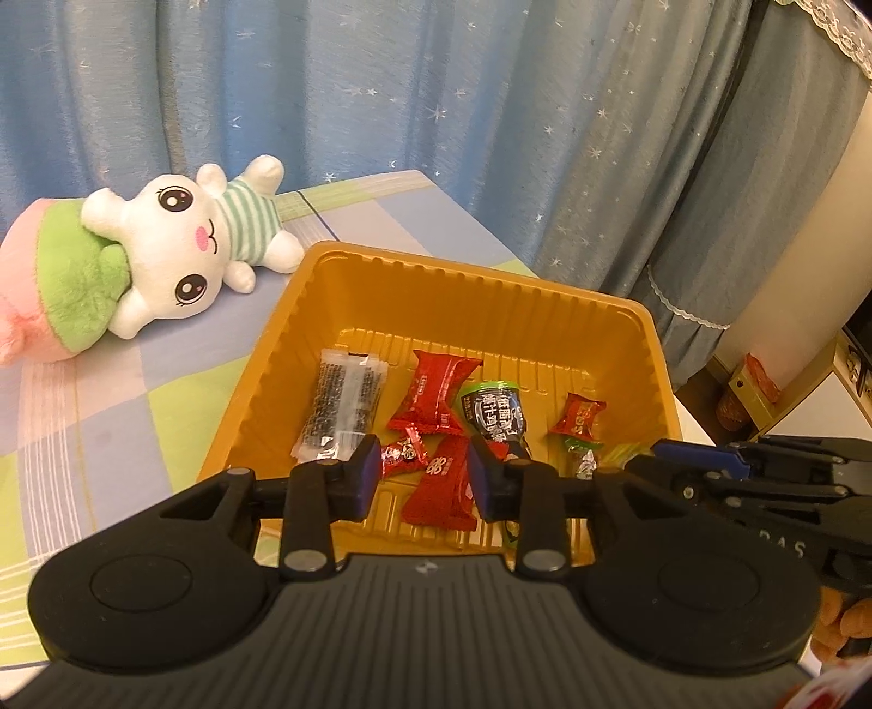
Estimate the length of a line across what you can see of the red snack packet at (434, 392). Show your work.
Physical span ≈ 5.5 cm
Edge pixels: (424, 433), (445, 354)
Span in pixels = √((445 − 424)² + (433 − 354)²) = 82 px
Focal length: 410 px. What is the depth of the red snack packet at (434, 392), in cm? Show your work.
Distance = focal length × physical span / span in pixels = 410 × 5.5 / 82 = 27.5 cm
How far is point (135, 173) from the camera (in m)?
0.344
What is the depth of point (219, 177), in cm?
30.1
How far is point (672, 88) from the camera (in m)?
0.726
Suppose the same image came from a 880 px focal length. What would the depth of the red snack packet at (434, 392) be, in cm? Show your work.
Distance = focal length × physical span / span in pixels = 880 × 5.5 / 82 = 59.0 cm
